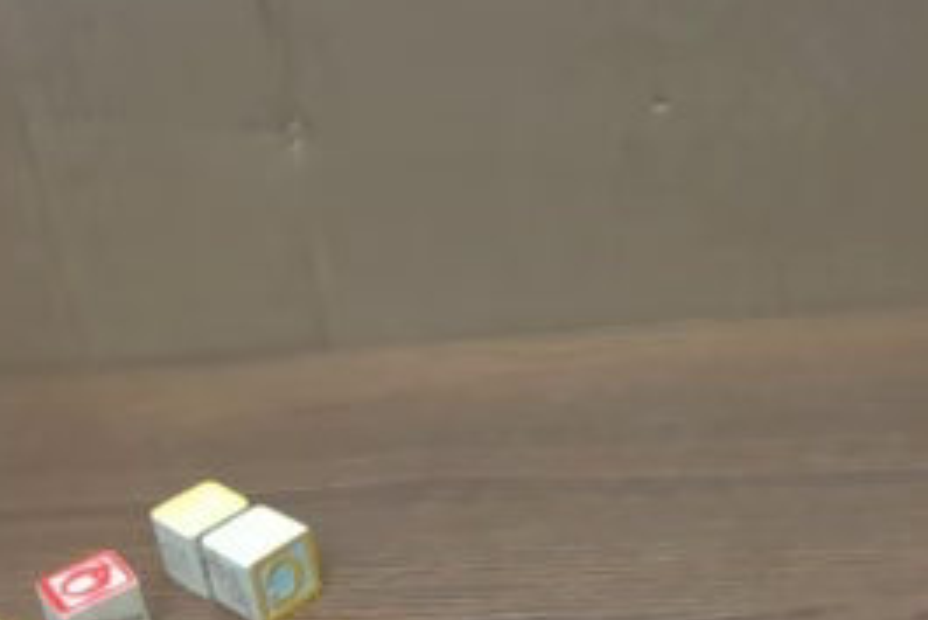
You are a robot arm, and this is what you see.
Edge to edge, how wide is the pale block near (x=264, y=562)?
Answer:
About 43 millimetres
